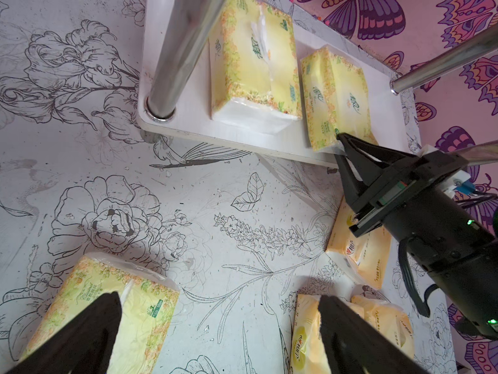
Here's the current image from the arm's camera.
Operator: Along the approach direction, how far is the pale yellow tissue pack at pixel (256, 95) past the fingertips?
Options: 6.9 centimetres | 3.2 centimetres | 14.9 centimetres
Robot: 14.9 centimetres
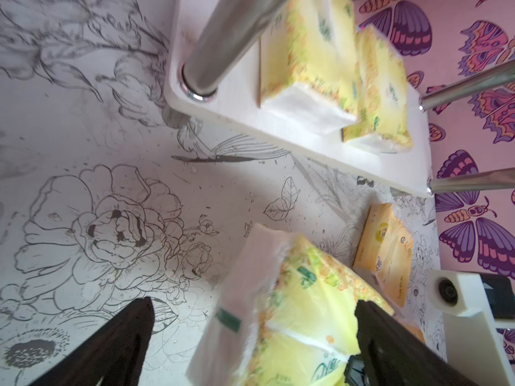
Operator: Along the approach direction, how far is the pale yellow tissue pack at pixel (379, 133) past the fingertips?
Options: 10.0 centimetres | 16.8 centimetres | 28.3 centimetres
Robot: 16.8 centimetres
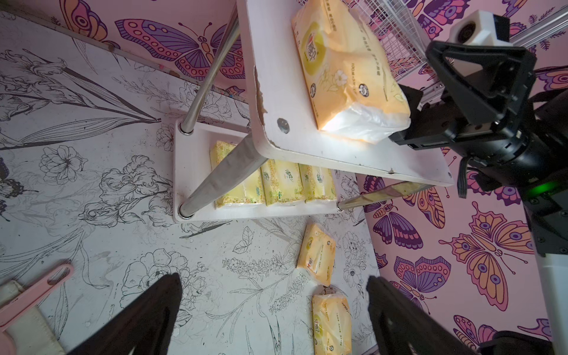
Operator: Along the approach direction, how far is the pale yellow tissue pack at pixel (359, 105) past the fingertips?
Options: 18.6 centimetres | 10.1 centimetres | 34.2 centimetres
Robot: 10.1 centimetres
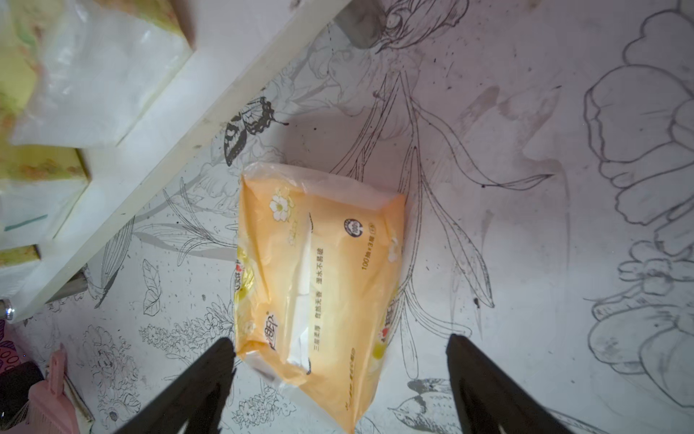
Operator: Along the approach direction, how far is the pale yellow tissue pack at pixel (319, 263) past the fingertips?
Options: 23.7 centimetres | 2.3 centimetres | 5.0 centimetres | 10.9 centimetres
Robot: 5.0 centimetres
